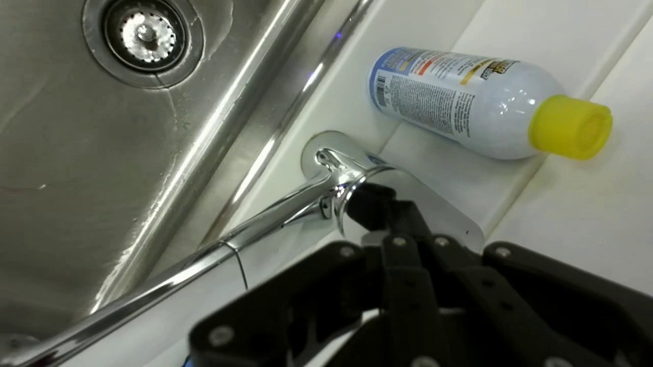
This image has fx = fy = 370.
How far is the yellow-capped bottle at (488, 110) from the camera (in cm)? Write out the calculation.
Real size: about 6.2 cm
Opposite edges: (483, 154), (496, 58)
Apparent size = sqrt((496 - 483)^2 + (154 - 58)^2) = 97 px
Depth = focal length * real size / apparent size = 370 * 6.2 / 97 = 23.6 cm
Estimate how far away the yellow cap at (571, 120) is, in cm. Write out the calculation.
Real size: about 3.1 cm
Opposite edges: (563, 155), (577, 99)
Apparent size = sqrt((577 - 563)^2 + (155 - 99)^2) = 58 px
Depth = focal length * real size / apparent size = 370 * 3.1 / 58 = 19.8 cm
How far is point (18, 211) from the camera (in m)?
0.402
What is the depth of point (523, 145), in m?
0.230
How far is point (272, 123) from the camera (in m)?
0.418
